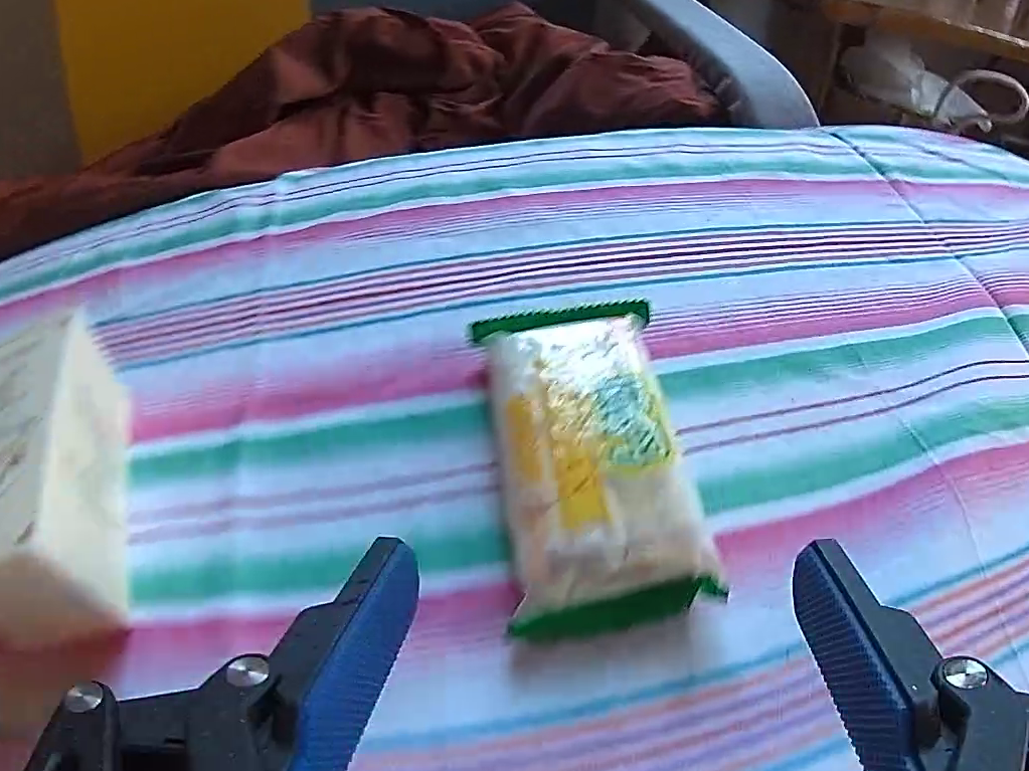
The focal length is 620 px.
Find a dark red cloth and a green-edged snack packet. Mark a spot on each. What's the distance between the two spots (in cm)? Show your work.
Dark red cloth: at (363, 81), depth ≈ 40.8 cm
Green-edged snack packet: at (604, 509), depth ≈ 15.7 cm
Gap in the image plane ≈ 31.9 cm
Depth gap = 40.8 - 15.7 = 25.1 cm
Distance = √(gap in the image plane² + depth gap²) = √(31.9² + 25.1²) = 40.6 cm
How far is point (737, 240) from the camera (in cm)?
26.7
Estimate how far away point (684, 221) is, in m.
0.27
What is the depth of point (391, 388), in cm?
20.1
